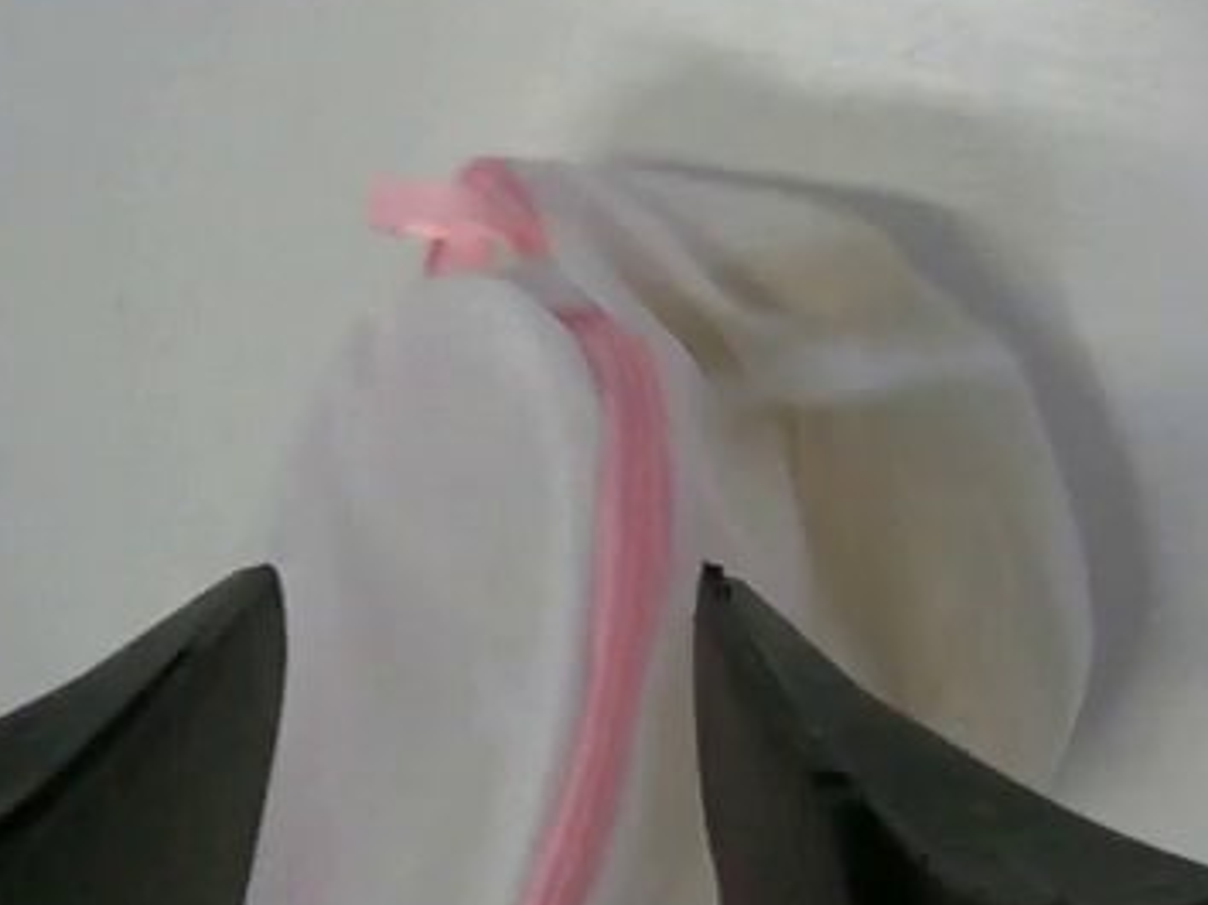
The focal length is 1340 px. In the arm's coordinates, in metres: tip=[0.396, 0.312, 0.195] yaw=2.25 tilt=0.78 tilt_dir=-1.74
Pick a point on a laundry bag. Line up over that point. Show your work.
Laundry bag: at (772, 391)
Where the gripper would land: (844, 384)
Error right in the picture ~ -0.009 m
Error up in the picture ~ 0.000 m
Picture right, in the arm's axes = (cos(yaw), sin(yaw)) = (cos(2.25), sin(2.25)) = (-0.628, 0.778)
Picture up, in the arm's axes = (-sin(yaw), cos(yaw)) = (-0.778, -0.628)
Move = error right * picture right + error up * picture up = -0.009 * (-0.628, 0.778) + 0.000 * (-0.778, -0.628) = (0.006, -0.007) m
Target = tip + move = (0.396, 0.312) + (0.006, -0.007) = (0.402, 0.305) m
Distance to move = sqrt(0.006**2 + (-0.007)**2) = 0.009 m
Already lined up (within 0.02 m)? 0.009 < 0.02, so yes
